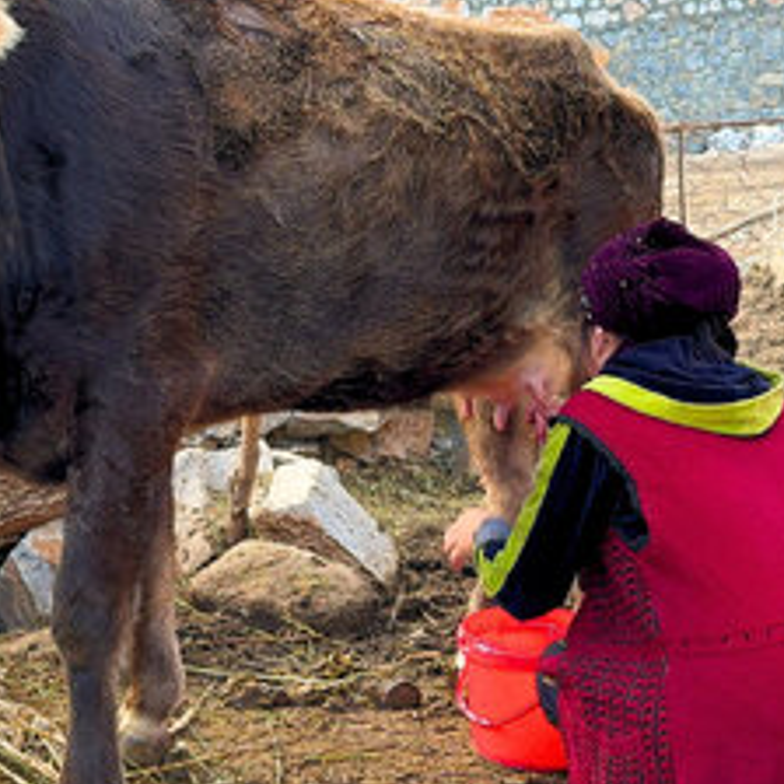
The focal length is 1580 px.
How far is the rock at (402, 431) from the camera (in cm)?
792.6
